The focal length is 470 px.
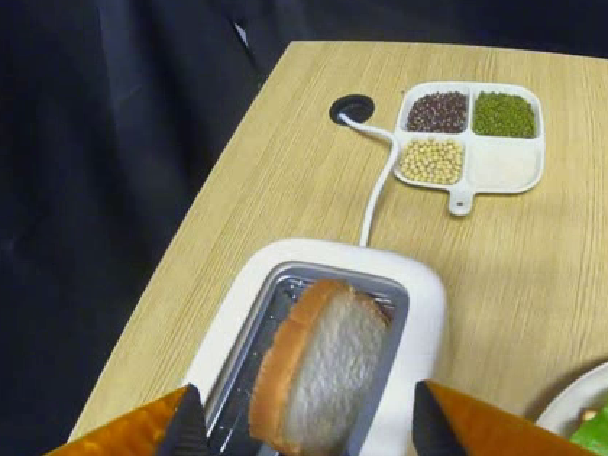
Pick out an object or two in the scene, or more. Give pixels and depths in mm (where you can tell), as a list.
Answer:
- toaster (410, 365): 207 mm
- cord (368, 219)

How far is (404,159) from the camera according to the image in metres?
0.470

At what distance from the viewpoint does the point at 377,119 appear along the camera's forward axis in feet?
1.755

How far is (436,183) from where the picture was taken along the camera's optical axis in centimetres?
44.5

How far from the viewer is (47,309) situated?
29.26 inches

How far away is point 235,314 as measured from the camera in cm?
25.7

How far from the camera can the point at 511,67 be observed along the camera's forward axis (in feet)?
1.712

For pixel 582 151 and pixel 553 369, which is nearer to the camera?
pixel 553 369

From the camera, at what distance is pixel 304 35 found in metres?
0.848

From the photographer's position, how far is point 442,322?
0.716 ft

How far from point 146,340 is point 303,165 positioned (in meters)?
0.276

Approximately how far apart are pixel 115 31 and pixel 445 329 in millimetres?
759

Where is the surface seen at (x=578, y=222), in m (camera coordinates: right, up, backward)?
(0.255, 0.002, -0.391)

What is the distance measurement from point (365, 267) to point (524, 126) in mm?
321

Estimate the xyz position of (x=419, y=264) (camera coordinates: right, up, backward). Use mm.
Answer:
(59, -22, -237)

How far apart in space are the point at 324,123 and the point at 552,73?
0.296 m

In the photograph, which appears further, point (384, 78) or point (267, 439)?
point (384, 78)

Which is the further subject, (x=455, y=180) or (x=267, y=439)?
(x=455, y=180)
